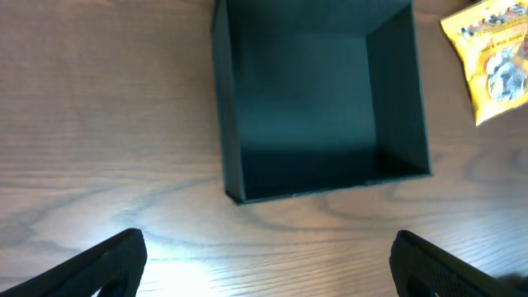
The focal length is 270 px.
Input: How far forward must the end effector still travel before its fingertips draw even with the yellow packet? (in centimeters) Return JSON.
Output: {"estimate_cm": 32.4}
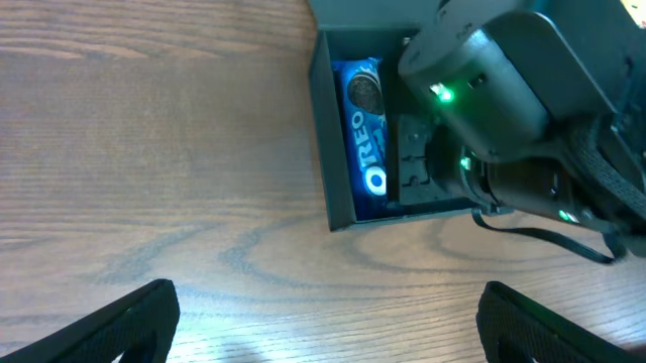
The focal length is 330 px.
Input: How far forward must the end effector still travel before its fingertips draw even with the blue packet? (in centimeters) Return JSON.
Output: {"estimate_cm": 25.0}
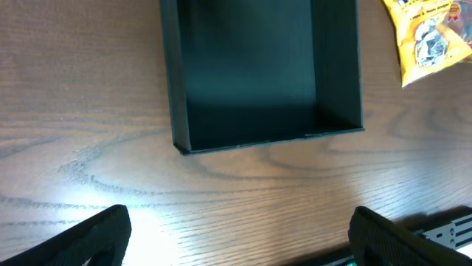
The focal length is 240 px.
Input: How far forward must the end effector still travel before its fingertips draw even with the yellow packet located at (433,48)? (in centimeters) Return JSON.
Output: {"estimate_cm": 31.2}
